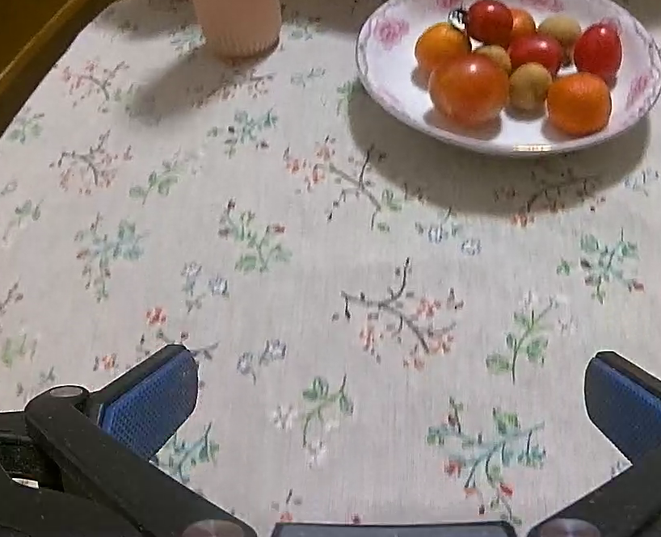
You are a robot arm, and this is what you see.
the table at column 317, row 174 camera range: 32.9 cm
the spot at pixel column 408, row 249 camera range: 29.2 cm
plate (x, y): column 389, row 81
